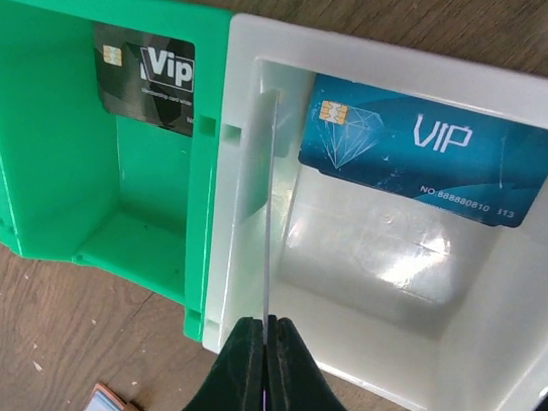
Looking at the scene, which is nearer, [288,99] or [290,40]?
[290,40]

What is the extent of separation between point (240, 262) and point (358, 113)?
77mm

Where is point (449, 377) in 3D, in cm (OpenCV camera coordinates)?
(8.3, 8.1, 18.9)

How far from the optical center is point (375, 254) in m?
0.215

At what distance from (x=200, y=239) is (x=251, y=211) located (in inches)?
0.90

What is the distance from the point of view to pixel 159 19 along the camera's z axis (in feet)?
0.383

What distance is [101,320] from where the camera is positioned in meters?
0.363

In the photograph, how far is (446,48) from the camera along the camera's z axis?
0.161 meters

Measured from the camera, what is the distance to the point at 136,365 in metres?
0.374

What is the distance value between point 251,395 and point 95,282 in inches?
12.47

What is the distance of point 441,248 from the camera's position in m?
0.200

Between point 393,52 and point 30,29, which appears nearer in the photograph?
point 393,52

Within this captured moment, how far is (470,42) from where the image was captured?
6.18 inches

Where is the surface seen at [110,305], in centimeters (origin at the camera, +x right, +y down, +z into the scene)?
(-14.5, 8.9, 34.5)

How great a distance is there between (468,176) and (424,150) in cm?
2.0

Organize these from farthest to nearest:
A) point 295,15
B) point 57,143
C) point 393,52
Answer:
point 57,143
point 295,15
point 393,52

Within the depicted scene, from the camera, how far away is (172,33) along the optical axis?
11.7 cm

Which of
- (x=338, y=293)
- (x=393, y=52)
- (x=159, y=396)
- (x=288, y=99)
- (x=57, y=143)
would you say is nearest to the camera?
(x=393, y=52)

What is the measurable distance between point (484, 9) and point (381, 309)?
6.22 inches

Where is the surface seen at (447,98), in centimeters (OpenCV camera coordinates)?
(4.2, -2.6, 9.6)

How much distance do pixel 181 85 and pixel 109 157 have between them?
0.089 metres

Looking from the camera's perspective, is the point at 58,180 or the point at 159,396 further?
the point at 159,396

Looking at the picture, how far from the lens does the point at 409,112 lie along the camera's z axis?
0.155 m
